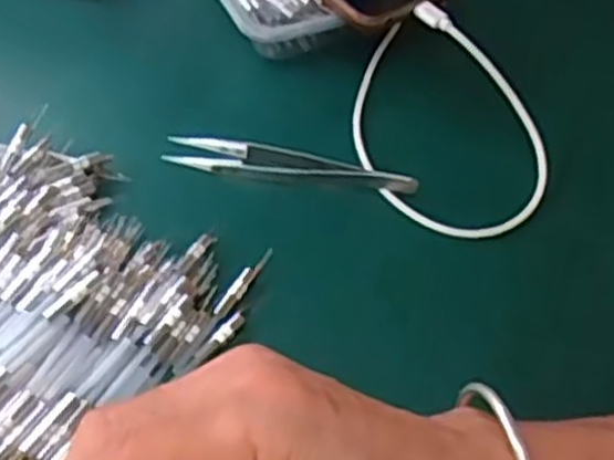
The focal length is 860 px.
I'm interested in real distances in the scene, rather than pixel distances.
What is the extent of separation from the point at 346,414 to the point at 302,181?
0.209 meters

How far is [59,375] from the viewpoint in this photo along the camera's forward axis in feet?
1.127

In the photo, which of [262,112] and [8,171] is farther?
[262,112]

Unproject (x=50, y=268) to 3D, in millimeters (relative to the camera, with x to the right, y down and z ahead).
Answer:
(-108, 16, 358)

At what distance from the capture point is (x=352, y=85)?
1.578 feet

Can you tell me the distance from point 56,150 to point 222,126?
9.7 cm

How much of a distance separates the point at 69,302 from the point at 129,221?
0.208ft

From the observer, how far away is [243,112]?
0.480 metres

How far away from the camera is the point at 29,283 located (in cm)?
35.4

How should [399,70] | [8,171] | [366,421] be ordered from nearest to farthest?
1. [366,421]
2. [8,171]
3. [399,70]

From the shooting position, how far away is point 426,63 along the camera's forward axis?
468mm

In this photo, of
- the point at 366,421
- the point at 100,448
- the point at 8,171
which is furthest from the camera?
the point at 8,171

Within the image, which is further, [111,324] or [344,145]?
[344,145]

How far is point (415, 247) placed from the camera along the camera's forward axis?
0.420 meters

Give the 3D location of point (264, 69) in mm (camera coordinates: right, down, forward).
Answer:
(-24, -91, 484)

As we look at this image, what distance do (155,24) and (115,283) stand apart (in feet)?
0.670

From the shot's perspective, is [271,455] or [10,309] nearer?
[271,455]

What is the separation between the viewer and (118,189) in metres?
0.417

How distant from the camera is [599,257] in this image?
1.413 feet

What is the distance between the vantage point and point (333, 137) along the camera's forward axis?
48.2cm

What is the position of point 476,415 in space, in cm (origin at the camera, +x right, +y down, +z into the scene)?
(5.5, 6.0, 27.9)

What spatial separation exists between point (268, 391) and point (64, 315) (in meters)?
0.155
